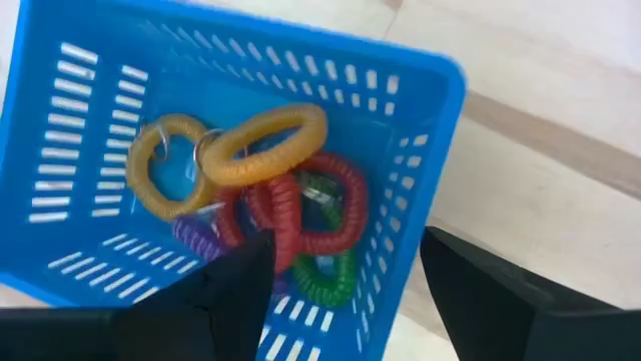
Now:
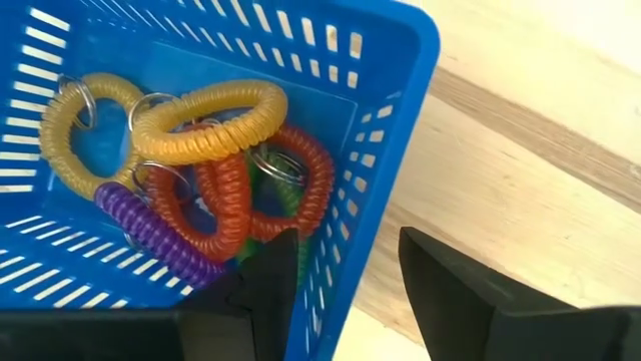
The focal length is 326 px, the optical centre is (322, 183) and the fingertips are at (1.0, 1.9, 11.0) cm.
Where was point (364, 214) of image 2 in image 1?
[407, 229]
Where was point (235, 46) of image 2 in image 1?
[286, 85]
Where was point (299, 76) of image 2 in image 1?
[341, 106]
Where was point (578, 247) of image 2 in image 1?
[618, 254]
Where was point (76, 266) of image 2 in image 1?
[159, 276]
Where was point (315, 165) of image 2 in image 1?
[354, 185]
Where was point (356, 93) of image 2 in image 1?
[393, 119]
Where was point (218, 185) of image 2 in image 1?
[273, 205]
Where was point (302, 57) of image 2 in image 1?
[345, 92]
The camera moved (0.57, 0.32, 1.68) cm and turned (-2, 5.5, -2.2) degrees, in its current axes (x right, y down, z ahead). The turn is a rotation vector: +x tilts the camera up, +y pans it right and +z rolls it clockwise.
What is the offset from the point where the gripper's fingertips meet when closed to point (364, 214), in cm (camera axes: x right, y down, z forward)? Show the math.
Match in image 1: (407, 229)
Lens distortion: small
Corrected for the turn = (407, 229) rotated by (2, -5.5, 2.2) degrees = (372, 219)
Parallax in x = 372 - 364 = 8 px, too small to triangulate
Estimated depth ~ 8.1 cm
Right of the camera = (x - centre x) * depth / focal length = (364 - 322) * 8.1 / 326 = 1.0 cm
Down from the camera = (y - centre y) * depth / focal length = (214 - 183) * 8.1 / 326 = 0.8 cm
Offset = (right, down, depth) - fingertips = (1.0, 0.8, 8.1) - (1.0, 1.9, 11.0) = (0.0, -1.1, -2.9) cm
Would the fingertips close on that exact spot? no
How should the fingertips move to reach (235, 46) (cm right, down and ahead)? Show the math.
Match in image 1: (286, 85)
Lens distortion: small
Corrected for the turn = (286, 85) rotated by (2, -5.5, 2.2) degrees = (257, 69)
Parallax in y = 69 - 46 = 23 px
Pixels from centre = 69 - 183 = -114 px
Depth = (focal length * move down - pixels from centre * move ahead) / parallax = (326 * 0.32 - (-114) * 1.68) / 23 = (104.32 - (-191.52)) / 23 = 295.84 / 23 = 12.9 cm
Right of the camera = (x - centre x) * depth / focal length = (235 - 322) * 12.9 / 326 = -3.4 cm
Down from the camera = (y - centre y) * depth / focal length = (46 - 183) * 12.9 / 326 = -5.4 cm
Offset = (right, down, depth) - fingertips = (-3.4, -5.4, 12.9) - (1.0, 1.9, 11.0) = (-4.4, -7.3, 1.9) cm
Would the fingertips close on that exact spot? no
